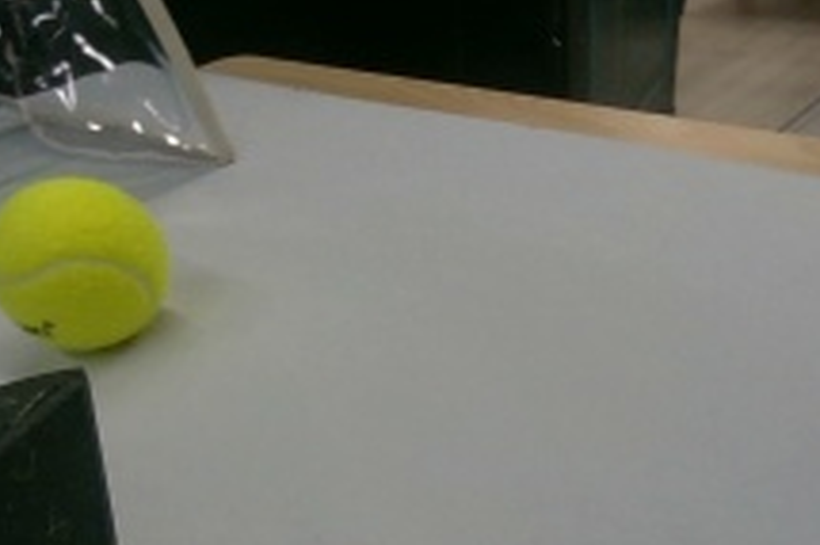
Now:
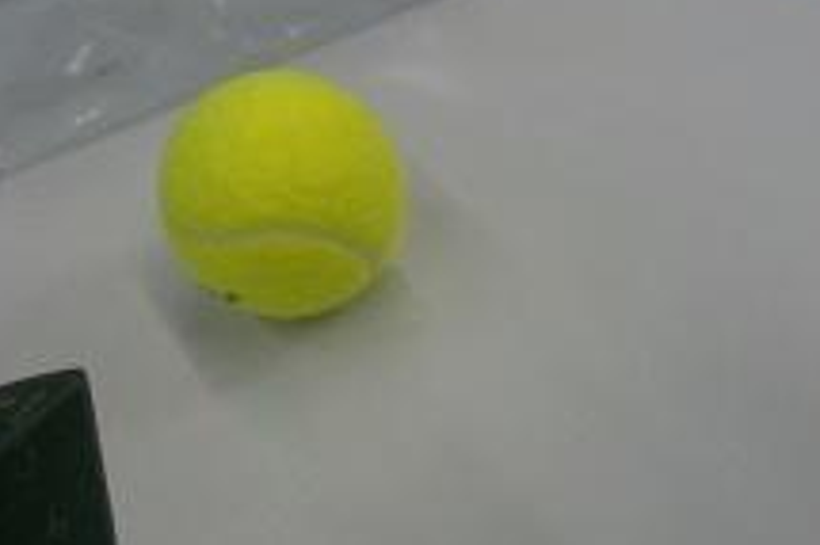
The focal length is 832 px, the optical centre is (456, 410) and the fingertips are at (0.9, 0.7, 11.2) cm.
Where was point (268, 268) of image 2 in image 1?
[67, 290]
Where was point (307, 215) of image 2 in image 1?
[89, 247]
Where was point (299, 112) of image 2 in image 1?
[76, 189]
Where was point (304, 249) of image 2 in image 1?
[90, 272]
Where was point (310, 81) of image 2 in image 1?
[83, 179]
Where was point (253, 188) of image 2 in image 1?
[48, 234]
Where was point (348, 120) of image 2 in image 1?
[112, 194]
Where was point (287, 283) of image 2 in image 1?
[84, 301]
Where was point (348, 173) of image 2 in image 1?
[114, 219]
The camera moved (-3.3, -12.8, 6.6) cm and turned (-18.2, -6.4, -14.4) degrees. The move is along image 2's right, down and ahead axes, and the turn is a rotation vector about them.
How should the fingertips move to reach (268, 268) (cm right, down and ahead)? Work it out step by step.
Match in image 1: (67, 290)
Lens distortion: small
Corrected for the turn = (67, 290) rotated by (18.2, 6.4, 14.4) degrees = (215, -81)
Shift in y = -81 - 268 = -349 px
Pixels from centre = -81 - 410 = -491 px
Depth = (focal length * move down - pixels from centre * move ahead) / shift = (832 * (-12.8) - (-491) * 6.6) / (-349) = (-10649.6 - (-3240.6)) / (-349) = -7409 / (-349) = 21.2 cm
Right of the camera = (x - centre x) * depth / focal length = (268 - 456) * 21.2 / 832 = -4.8 cm
Down from the camera = (y - centre y) * depth / focal length = (268 - 410) * 21.2 / 832 = -3.6 cm
From the fingertips = (right, down, depth) - fingertips = (-4.8, -3.6, 21.2) - (0.9, 0.7, 11.2) = (-5.7, -4.3, 10.0) cm
Is that point where the fingertips would close? no
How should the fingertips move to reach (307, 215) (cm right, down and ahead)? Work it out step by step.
Match in image 1: (89, 247)
Lens distortion: small
Corrected for the turn = (89, 247) rotated by (18.2, 6.4, 14.4) degrees = (244, -129)
Shift in y = -129 - 215 = -344 px
Pixels from centre = -129 - 410 = -539 px
Depth = (focal length * move down - pixels from centre * move ahead) / shift = (832 * (-12.8) - (-539) * 6.6) / (-344) = (-10649.6 - (-3557.4)) / (-344) = -7092.2 / (-344) = 20.6 cm
Right of the camera = (x - centre x) * depth / focal length = (307 - 456) * 20.6 / 832 = -3.7 cm
Down from the camera = (y - centre y) * depth / focal length = (215 - 410) * 20.6 / 832 = -4.8 cm
From the fingertips = (right, down, depth) - fingertips = (-3.7, -4.8, 20.6) - (0.9, 0.7, 11.2) = (-4.6, -5.5, 9.4) cm
Is that point where the fingertips would close? no
